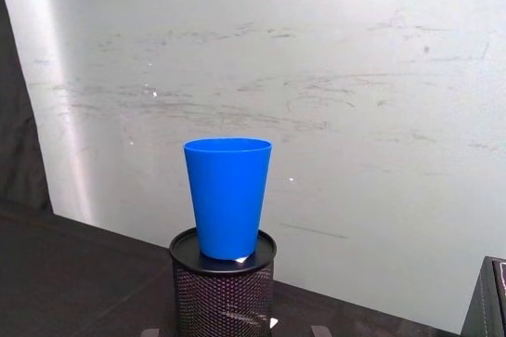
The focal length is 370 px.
Question: How wide is the blue cup, for grasping purposes?
Answer: 49 mm

Question: Can u tell how long the blue cup is
Answer: 96 mm

Question: Work out how far the blue cup is from the camera's viewpoint.
Answer: 237 mm

